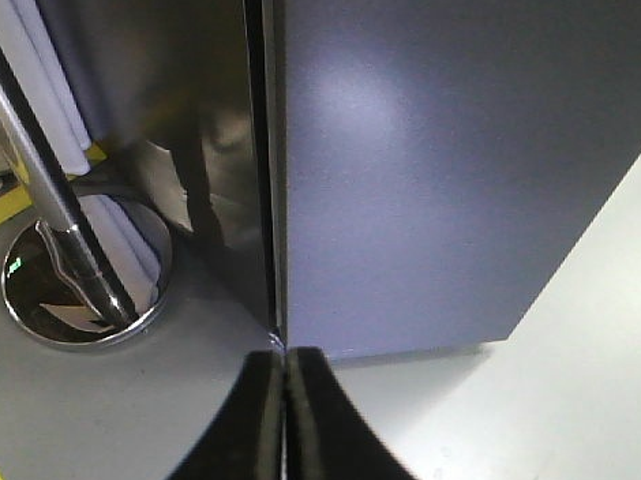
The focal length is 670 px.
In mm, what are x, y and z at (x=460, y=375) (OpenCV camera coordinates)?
(225, 219, 1129)

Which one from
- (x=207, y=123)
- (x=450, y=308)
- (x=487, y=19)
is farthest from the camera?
(x=450, y=308)

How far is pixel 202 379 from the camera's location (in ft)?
3.74

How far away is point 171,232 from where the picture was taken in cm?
127.0

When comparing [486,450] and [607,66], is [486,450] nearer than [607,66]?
No

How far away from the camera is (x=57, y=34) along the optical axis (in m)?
1.04

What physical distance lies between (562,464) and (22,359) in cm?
88.5

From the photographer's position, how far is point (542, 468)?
3.469ft

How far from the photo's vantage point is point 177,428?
110.2 cm

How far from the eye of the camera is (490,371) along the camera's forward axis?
1.13 metres

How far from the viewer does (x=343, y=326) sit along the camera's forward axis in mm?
1039

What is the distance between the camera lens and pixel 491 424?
109.0 cm

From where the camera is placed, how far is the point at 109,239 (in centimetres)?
123.8

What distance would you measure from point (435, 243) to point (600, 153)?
0.21 m

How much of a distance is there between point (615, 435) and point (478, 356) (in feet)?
0.74

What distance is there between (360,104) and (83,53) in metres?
0.57

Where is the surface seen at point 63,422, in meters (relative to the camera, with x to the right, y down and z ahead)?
(-0.419, 0.297, 1.106)

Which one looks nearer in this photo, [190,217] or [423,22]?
[423,22]

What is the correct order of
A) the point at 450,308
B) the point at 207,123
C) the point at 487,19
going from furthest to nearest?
the point at 450,308 → the point at 207,123 → the point at 487,19

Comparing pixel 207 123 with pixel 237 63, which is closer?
pixel 237 63

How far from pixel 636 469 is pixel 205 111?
0.82m

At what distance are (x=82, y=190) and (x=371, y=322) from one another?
0.64 m

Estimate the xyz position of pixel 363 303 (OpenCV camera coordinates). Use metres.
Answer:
(0.060, 0.089, 0.967)
